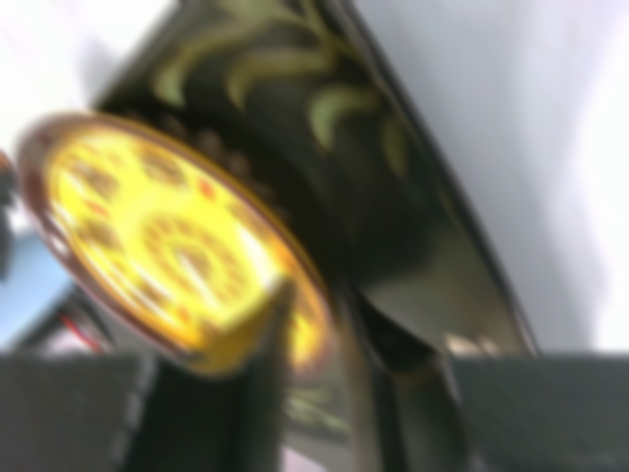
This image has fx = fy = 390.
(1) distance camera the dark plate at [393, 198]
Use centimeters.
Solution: 12.3 cm.
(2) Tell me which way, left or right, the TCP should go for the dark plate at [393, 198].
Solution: Right.
